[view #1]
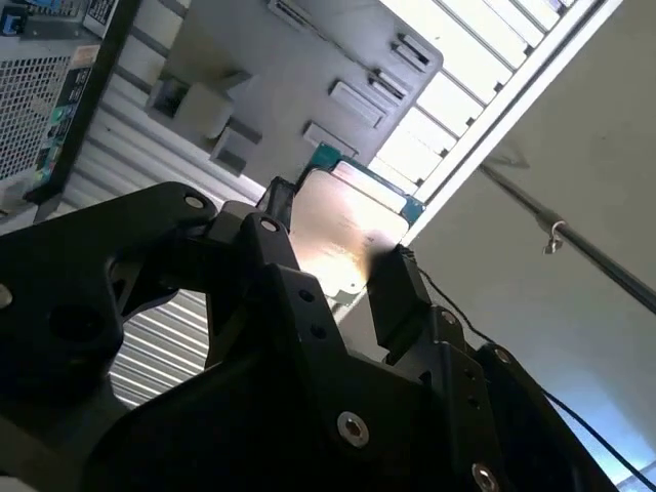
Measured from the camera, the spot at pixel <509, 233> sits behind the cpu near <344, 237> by 1269 mm.
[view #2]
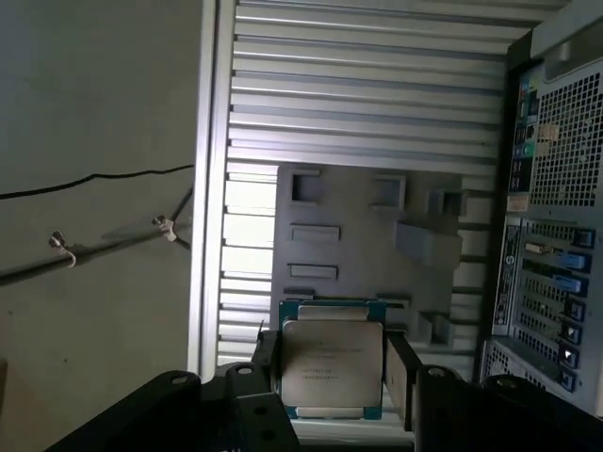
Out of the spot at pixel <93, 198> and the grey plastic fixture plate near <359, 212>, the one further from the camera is the spot at pixel <93, 198>.
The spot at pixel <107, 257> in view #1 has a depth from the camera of 75 mm.
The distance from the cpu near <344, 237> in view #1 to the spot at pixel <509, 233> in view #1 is 1419 mm.
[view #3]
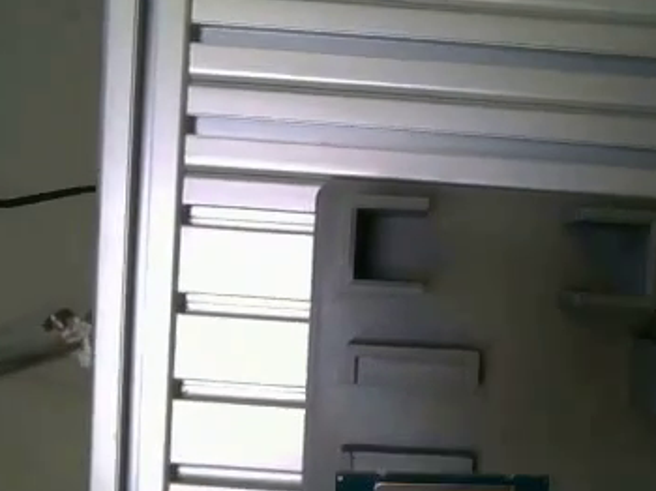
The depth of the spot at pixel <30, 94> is 1216 mm.
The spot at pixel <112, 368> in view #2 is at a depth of 1343 mm.
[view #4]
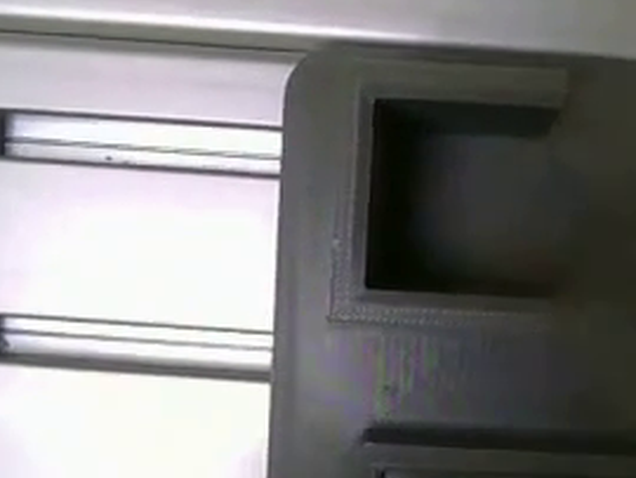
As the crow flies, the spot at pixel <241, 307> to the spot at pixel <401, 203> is 38 mm.
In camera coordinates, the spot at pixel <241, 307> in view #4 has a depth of 184 mm.
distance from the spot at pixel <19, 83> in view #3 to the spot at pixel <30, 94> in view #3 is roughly 24 mm
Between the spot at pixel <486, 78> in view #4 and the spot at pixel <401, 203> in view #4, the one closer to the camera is the spot at pixel <486, 78> in view #4.
